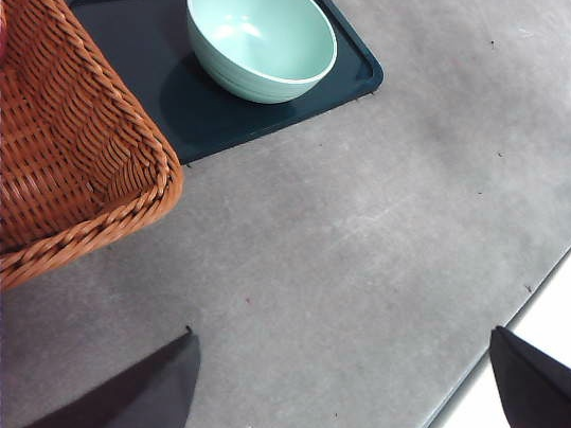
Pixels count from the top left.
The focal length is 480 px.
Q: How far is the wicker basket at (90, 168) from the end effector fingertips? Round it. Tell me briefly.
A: roughly 25cm
